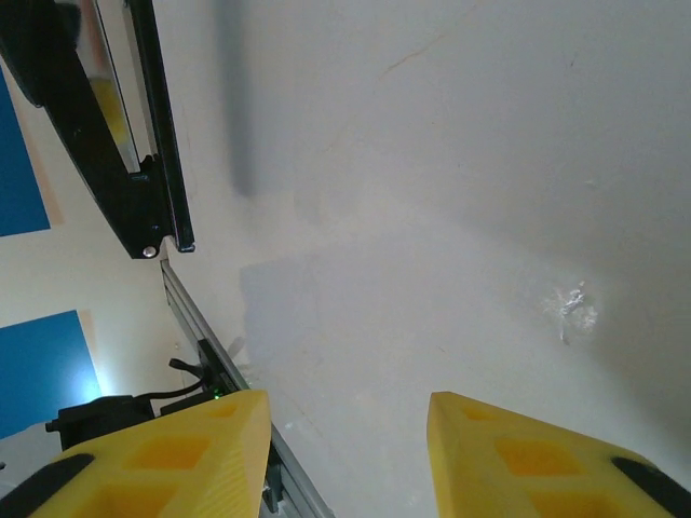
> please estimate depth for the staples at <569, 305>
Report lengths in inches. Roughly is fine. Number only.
4
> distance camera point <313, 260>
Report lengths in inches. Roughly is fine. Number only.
8
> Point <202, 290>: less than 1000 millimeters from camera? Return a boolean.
true
